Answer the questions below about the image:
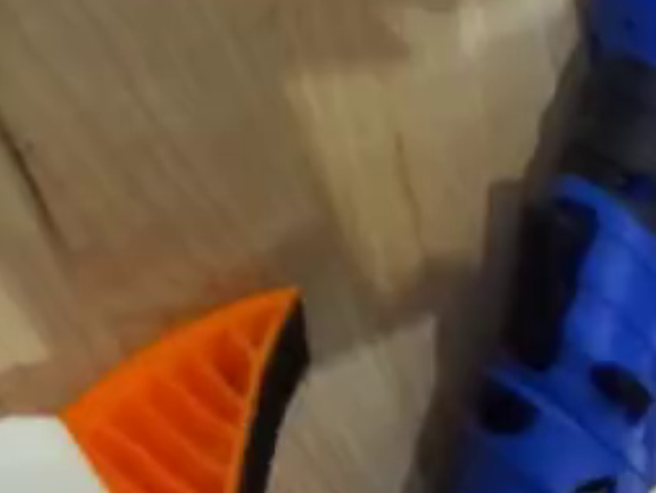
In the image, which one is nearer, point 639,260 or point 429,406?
point 639,260

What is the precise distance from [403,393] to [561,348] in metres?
0.04

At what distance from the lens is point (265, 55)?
0.606 feet

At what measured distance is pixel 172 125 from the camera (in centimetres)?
18.3

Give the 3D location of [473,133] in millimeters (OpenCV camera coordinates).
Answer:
(31, -24, 204)

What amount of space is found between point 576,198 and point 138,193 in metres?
0.09

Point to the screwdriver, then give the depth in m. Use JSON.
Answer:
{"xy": [610, 336], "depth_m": 0.198}

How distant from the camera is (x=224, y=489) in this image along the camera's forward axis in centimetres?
15.4

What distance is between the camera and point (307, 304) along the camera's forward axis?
0.666 ft

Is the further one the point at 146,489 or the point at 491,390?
the point at 491,390

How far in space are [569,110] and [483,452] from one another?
7.9 centimetres

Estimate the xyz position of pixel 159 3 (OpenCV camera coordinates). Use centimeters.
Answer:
(-2.8, -4.2, 17.6)

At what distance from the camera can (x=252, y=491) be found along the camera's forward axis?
0.17 m

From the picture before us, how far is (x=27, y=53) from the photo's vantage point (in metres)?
0.17

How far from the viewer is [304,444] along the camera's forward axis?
0.21m

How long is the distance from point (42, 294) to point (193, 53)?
52 mm

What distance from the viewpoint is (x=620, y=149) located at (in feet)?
0.65
